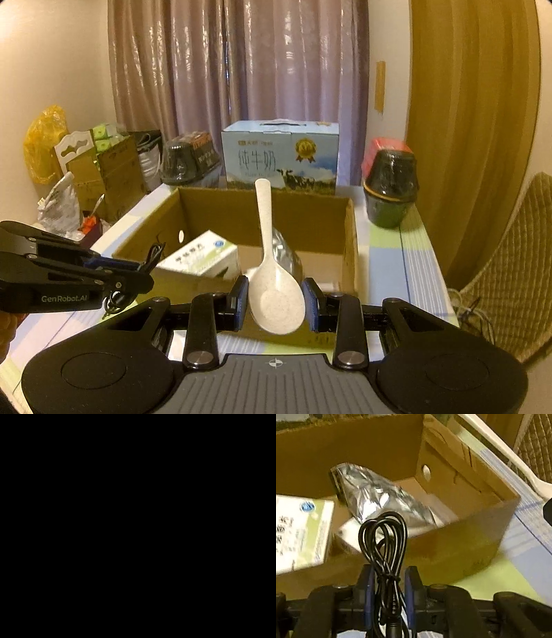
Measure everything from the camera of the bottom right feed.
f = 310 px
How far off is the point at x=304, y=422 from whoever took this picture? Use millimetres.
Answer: 515
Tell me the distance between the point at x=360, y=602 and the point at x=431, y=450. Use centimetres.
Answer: 38.2
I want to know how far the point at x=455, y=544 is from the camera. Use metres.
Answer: 0.314
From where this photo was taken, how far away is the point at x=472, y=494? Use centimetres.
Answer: 39.5
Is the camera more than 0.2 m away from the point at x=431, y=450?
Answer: yes
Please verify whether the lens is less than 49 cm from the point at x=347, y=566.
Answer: yes
